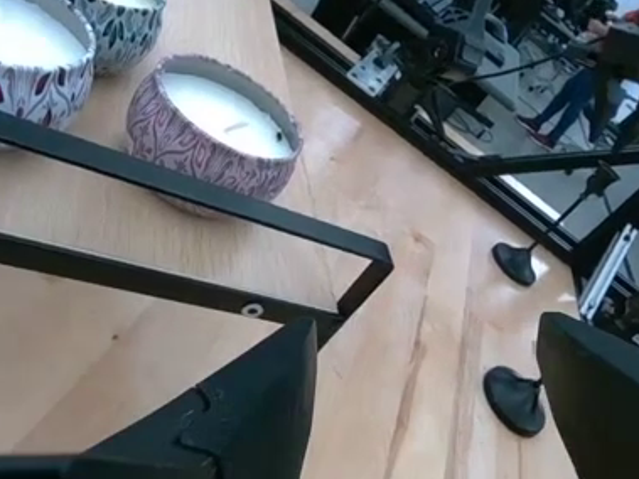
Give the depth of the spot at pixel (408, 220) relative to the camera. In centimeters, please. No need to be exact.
63
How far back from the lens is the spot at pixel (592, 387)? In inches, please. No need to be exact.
3
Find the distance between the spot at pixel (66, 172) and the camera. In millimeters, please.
187
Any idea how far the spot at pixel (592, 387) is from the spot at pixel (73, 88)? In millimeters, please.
162
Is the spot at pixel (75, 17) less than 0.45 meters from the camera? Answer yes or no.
Yes.
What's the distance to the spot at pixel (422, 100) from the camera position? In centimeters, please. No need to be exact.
80
